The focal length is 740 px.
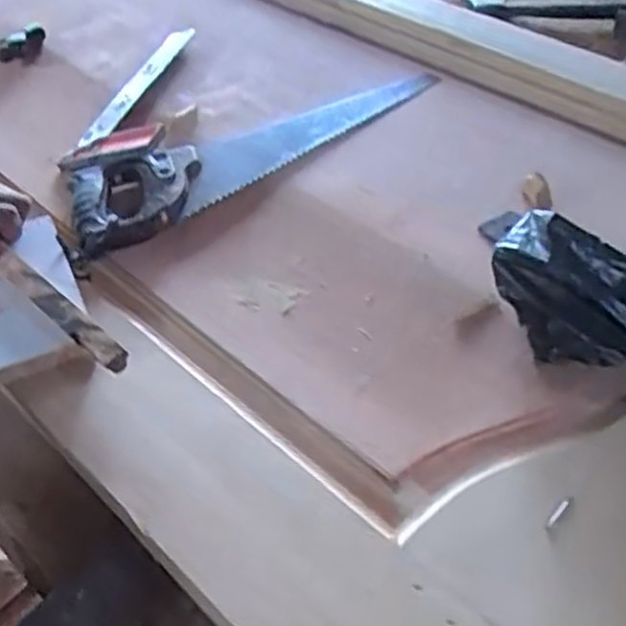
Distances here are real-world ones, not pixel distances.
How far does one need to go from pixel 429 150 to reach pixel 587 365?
0.35 meters

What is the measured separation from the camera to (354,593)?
1.515 ft

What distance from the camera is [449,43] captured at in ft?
3.16

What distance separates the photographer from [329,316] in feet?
2.08

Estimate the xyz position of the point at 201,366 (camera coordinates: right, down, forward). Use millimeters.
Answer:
(-92, 44, 605)

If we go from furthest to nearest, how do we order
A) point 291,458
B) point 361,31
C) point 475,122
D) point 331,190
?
point 361,31, point 475,122, point 331,190, point 291,458

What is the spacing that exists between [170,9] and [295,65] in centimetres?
30.8

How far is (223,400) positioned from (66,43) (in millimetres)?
681

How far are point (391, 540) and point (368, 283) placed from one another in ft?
0.82

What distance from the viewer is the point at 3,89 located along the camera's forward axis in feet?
3.10

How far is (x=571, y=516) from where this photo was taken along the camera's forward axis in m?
0.50

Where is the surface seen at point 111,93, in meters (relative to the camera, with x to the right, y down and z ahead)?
(-0.255, -0.278, 0.917)

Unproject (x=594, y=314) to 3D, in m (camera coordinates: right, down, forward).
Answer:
(0.207, 0.001, 0.558)

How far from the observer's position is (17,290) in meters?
0.61

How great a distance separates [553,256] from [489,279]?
0.10m

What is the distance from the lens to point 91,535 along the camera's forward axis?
1.873 ft

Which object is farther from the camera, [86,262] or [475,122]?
[475,122]

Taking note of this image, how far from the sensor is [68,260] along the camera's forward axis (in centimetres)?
66.2

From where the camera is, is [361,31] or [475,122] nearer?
[475,122]

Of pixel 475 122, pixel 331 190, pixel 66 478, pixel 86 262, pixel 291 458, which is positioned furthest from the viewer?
pixel 475 122

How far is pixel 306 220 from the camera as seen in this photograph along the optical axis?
728 millimetres

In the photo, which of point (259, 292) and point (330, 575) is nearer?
point (330, 575)

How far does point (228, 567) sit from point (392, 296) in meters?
0.29
